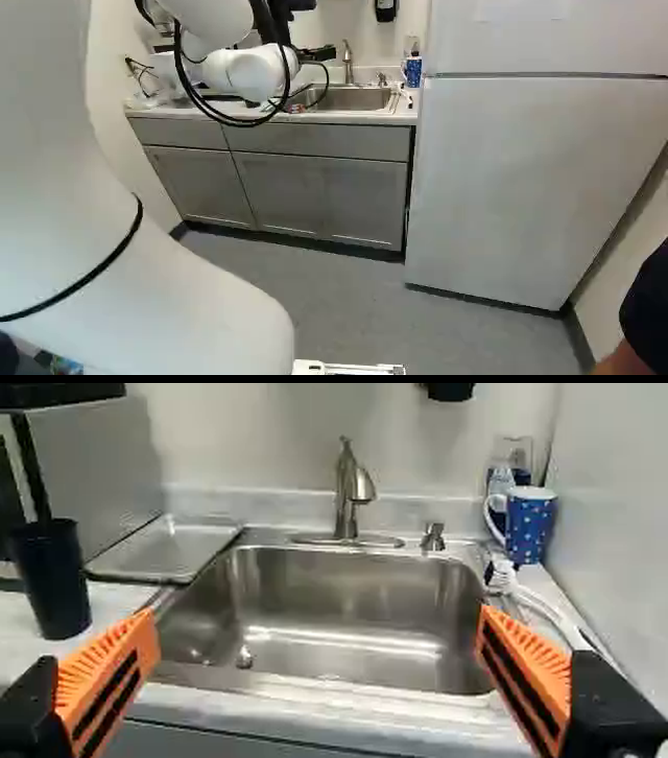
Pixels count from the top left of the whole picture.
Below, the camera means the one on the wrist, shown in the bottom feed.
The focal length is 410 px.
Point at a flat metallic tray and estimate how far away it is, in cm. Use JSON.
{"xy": [165, 548], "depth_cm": 92.1}
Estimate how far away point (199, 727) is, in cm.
50.6
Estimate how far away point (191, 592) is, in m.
0.764
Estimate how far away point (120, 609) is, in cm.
69.3
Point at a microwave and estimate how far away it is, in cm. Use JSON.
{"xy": [102, 467], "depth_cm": 82.2}
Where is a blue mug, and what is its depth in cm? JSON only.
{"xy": [526, 526], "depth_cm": 79.0}
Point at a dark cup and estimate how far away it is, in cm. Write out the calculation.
Pixel: (52, 580)
Edges: (41, 521), (64, 638)
Apparent size = √((64 - 41)² + (638 - 521)²) = 119 px
Actual size ≈ 18.1 cm
Depth = focal length × actual size / apparent size = 410 × 18.1 / 119 = 62.4 cm
